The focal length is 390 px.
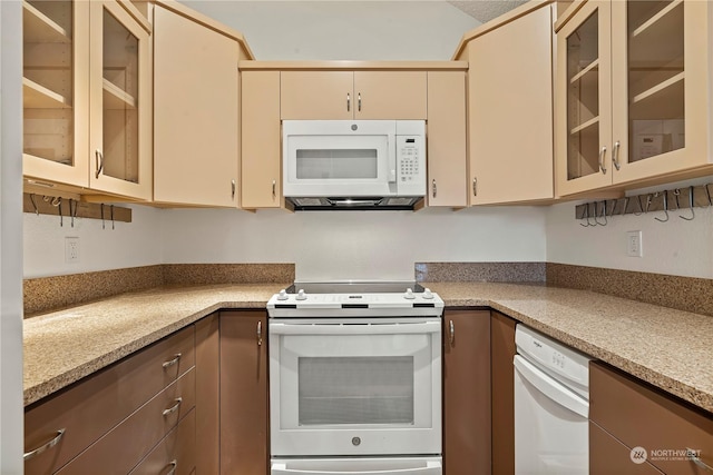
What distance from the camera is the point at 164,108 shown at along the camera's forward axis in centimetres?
180

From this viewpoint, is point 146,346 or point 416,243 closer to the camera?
point 146,346

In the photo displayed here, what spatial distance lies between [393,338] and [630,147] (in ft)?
3.71

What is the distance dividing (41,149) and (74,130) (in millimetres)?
154

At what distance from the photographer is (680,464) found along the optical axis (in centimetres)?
71

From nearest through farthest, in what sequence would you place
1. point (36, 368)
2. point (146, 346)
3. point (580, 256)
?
point (36, 368), point (146, 346), point (580, 256)

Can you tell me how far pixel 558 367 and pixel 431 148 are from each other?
4.09 feet

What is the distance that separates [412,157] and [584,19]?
861mm

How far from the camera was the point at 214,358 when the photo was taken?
5.43 feet

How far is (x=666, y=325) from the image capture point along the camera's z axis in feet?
3.79

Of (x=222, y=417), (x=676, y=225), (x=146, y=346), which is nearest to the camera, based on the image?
(x=146, y=346)

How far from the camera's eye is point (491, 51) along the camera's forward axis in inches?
76.0

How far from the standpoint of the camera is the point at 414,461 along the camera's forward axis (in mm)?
1699

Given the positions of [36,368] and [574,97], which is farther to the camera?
[574,97]

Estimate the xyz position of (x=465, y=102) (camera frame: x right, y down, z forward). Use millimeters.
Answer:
(568, -705, 2041)

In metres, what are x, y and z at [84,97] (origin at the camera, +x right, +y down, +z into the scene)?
(-0.93, -0.48, 1.33)

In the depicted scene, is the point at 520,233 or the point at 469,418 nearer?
the point at 469,418

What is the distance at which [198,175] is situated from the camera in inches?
74.5

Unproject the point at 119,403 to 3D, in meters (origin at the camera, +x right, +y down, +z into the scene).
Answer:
(-0.62, 0.43, 1.02)

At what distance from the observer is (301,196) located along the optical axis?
195 centimetres

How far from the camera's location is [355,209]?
2.35m

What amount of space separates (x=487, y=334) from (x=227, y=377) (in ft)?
3.78

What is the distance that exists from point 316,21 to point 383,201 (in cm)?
123
